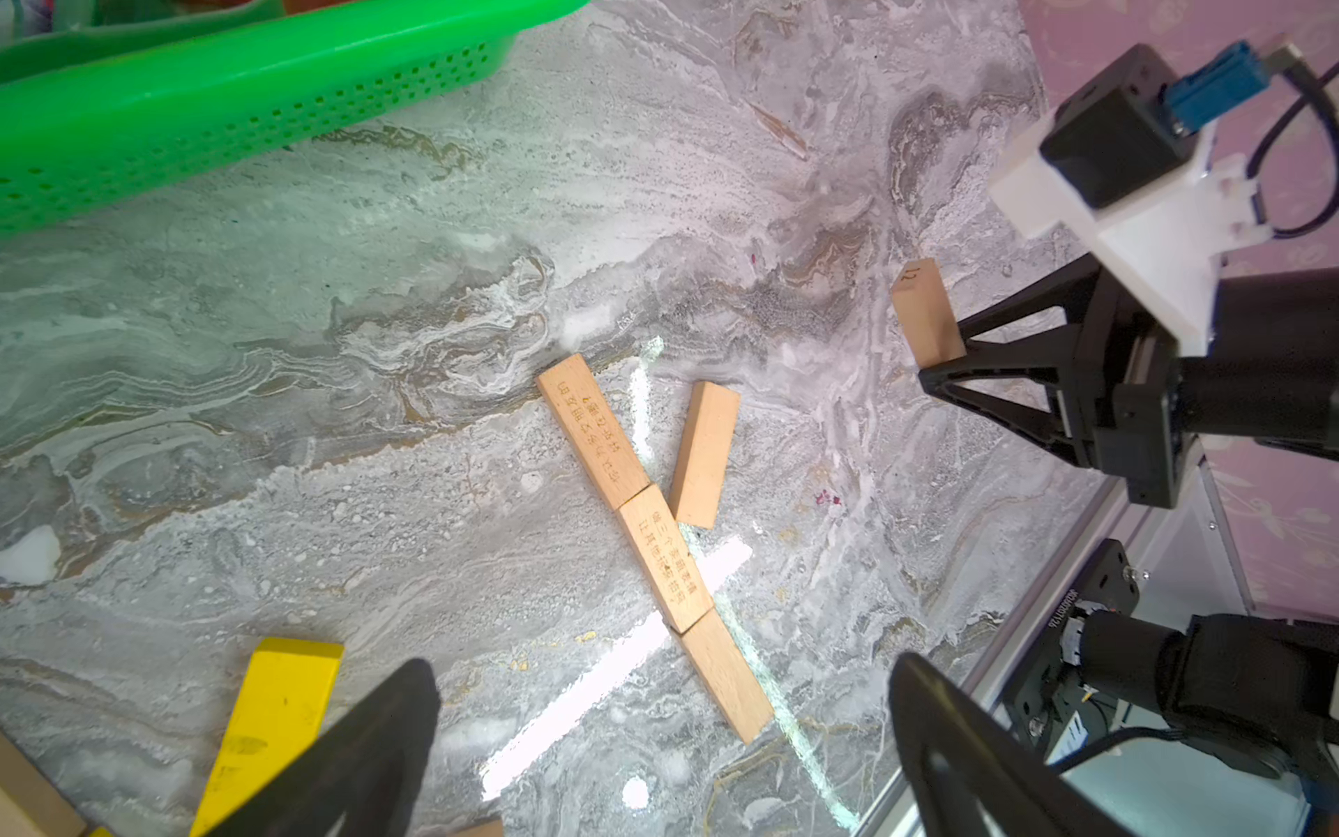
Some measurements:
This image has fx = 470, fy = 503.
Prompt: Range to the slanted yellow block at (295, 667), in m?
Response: Approx. 0.185 m

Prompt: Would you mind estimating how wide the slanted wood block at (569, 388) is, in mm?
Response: Approx. 25 mm

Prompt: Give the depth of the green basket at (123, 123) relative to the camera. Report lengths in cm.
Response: Approx. 11.1 cm

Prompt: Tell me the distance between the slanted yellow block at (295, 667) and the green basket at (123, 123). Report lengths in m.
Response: Approx. 0.176 m

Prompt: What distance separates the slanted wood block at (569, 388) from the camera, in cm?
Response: Approx. 23.3 cm

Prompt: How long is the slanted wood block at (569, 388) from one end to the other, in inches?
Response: Approx. 2.9 in

